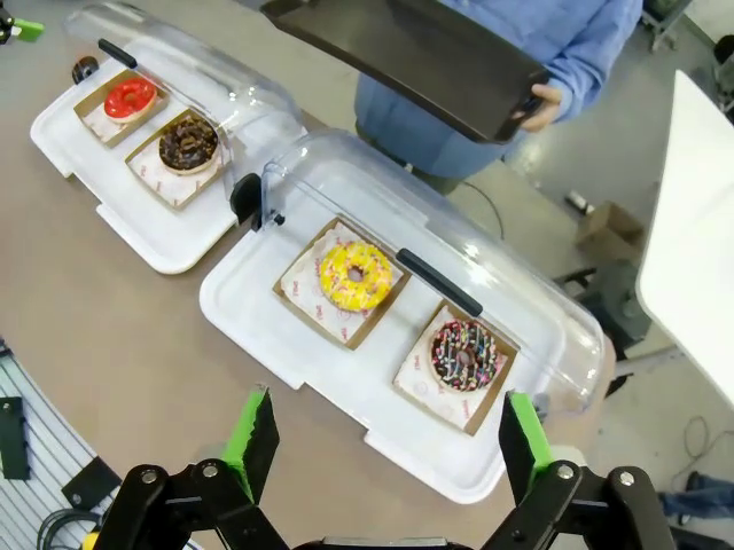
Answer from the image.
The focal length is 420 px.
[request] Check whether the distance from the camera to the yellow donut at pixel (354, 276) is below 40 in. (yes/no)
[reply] Yes
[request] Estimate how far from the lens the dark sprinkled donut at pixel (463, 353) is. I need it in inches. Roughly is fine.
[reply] 21 in
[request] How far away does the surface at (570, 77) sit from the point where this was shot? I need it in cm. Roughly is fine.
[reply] 58 cm
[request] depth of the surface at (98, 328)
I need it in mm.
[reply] 478 mm
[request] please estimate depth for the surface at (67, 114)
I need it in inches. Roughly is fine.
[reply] 22 in
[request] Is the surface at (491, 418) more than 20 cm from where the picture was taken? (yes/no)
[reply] Yes
